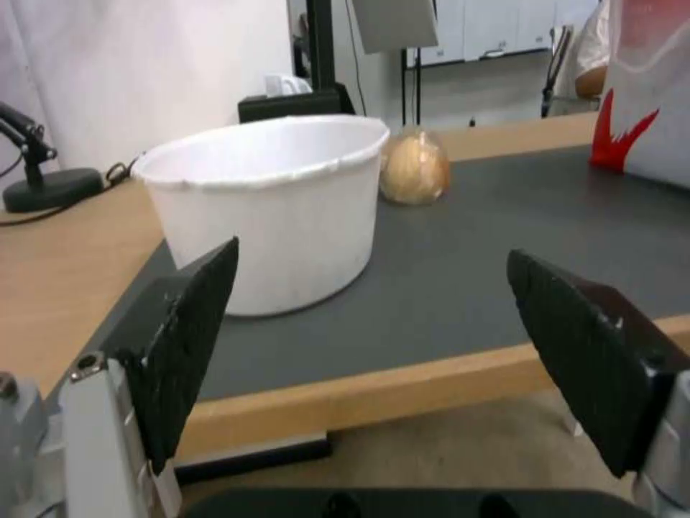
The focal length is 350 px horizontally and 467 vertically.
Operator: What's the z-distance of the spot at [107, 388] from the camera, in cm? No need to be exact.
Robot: 7 cm
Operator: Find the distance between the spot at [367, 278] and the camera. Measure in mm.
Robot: 341 mm
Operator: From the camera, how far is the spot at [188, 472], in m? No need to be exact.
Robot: 1.09 m
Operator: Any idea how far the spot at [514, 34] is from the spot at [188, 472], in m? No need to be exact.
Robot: 3.31 m
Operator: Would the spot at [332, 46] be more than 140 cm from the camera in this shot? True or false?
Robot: false
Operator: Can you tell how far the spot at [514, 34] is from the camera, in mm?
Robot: 2943 mm
